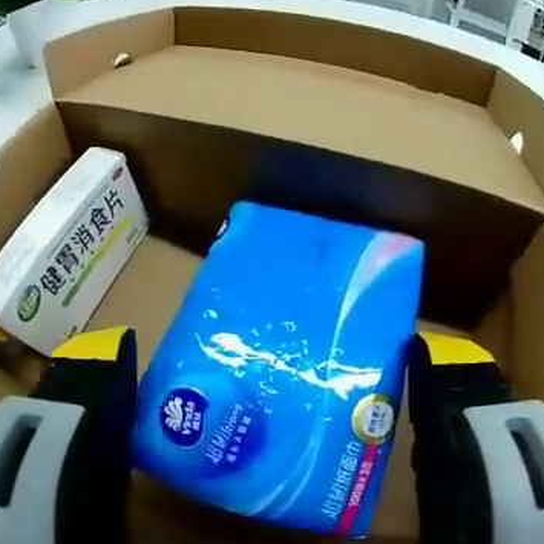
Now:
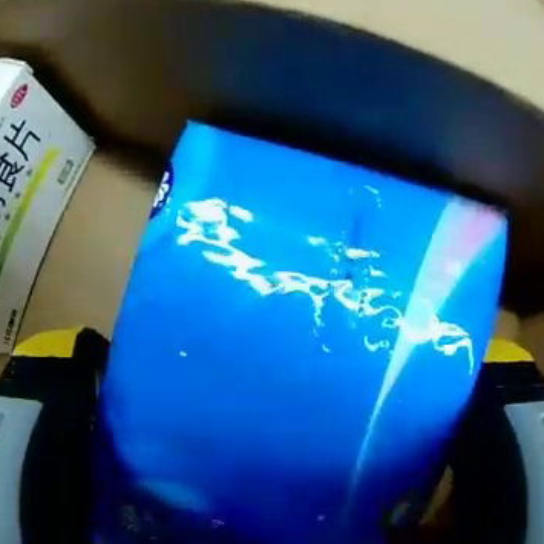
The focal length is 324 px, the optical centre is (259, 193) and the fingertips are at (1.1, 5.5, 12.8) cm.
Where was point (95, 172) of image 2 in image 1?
[149, 241]
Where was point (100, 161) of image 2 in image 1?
[153, 235]
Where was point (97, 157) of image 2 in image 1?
[151, 233]
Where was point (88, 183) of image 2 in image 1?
[143, 248]
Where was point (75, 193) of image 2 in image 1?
[135, 253]
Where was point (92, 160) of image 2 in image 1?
[148, 233]
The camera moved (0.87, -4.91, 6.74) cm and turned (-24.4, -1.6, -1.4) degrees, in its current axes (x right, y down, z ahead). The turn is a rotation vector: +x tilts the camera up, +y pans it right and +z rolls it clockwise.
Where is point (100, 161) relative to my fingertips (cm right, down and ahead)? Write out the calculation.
In image 1: (153, 235)
Lens distortion: too large to triangulate
Depth by eye: about 14.0 cm
Right of the camera: about -7.5 cm
Down from the camera: about -1.5 cm
Offset = (right, down, depth) - fingertips = (-7.5, -1.5, 14.0) - (1.1, 5.5, 12.8) = (-8.6, -7.0, 1.2) cm
Would the fingertips close on that exact spot? no
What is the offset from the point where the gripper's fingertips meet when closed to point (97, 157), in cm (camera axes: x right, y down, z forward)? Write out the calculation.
In image 1: (151, 233)
Lens distortion: too large to triangulate
Depth by eye: about 14.1 cm
Right of the camera: about -7.8 cm
Down from the camera: about -1.7 cm
Offset = (right, down, depth) - fingertips = (-7.8, -1.7, 14.1) - (1.1, 5.5, 12.8) = (-8.9, -7.2, 1.3) cm
Would the fingertips close on that exact spot? no
